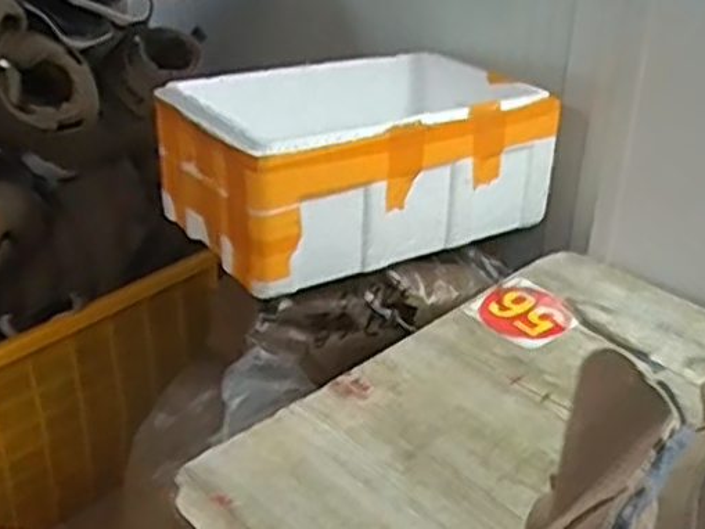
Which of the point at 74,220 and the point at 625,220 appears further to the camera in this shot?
the point at 74,220

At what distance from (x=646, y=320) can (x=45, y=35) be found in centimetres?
76.6

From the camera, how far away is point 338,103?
1155 millimetres

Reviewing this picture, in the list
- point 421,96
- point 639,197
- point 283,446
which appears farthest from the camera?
point 421,96

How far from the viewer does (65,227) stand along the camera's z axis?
129.2cm

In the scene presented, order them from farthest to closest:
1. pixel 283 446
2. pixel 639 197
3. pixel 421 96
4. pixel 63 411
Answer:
pixel 63 411 > pixel 421 96 > pixel 639 197 > pixel 283 446

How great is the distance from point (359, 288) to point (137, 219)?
0.438 meters

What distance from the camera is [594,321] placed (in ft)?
3.121

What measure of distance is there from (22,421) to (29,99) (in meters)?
0.492

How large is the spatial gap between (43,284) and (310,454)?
2.269 ft

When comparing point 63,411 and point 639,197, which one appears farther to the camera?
point 63,411

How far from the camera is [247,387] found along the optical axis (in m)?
0.948

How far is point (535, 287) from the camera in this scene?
1002 mm

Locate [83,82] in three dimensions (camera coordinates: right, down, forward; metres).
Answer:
(-0.315, -0.214, 1.024)

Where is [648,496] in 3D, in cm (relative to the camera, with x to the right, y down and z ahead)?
(10.0, 7.8, 29.1)

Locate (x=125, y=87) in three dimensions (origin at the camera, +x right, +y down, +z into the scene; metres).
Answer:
(-0.307, -0.239, 1.179)

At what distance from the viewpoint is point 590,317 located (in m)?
0.955

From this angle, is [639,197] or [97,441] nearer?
[639,197]

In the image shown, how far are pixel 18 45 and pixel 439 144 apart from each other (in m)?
0.500

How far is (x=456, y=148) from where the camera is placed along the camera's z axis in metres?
0.966

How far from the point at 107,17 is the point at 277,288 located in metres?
0.471

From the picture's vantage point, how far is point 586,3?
1.015 metres

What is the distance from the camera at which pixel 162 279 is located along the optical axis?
4.496 ft
